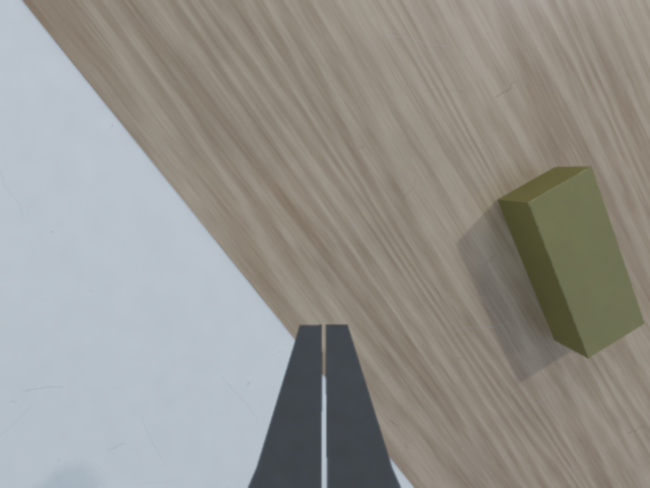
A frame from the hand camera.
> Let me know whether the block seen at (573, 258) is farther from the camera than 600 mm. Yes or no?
No.
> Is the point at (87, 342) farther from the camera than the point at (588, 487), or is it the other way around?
The point at (588, 487).
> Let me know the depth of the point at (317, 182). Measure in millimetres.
226 mm.
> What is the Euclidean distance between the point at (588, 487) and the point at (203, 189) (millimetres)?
345 mm.
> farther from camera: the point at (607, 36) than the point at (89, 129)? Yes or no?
Yes.
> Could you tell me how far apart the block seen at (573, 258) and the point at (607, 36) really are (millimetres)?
137 mm.
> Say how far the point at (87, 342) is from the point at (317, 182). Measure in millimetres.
152 mm.
